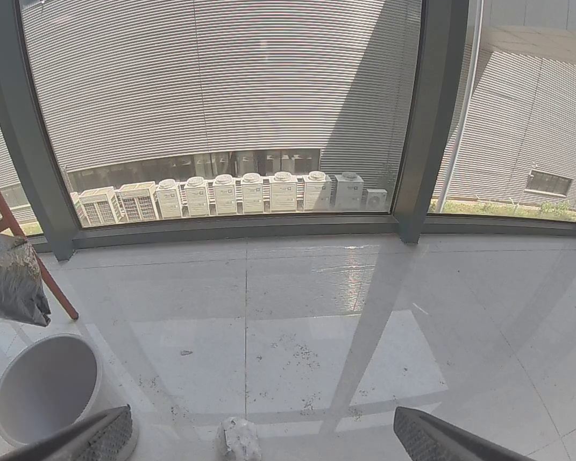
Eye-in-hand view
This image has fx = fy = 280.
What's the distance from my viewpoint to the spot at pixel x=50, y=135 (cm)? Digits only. 84.0
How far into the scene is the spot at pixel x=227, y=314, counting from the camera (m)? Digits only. 0.743
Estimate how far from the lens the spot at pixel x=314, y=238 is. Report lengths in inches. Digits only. 42.1
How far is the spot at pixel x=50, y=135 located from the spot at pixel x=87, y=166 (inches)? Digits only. 7.8
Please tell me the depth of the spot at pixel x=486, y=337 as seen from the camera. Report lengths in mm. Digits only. 680
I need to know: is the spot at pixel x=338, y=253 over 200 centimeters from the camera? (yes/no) no
